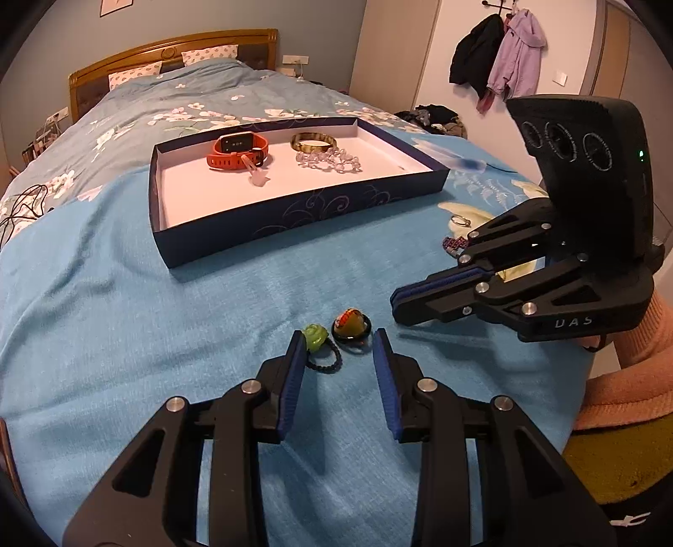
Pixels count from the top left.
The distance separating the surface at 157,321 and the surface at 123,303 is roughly 1.3 inches.
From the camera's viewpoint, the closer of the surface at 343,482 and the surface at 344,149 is the surface at 343,482.
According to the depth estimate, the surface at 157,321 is 4.8 inches from the camera.
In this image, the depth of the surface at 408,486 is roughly 3.4 inches.
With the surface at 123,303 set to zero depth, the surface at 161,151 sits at 4.0 inches.
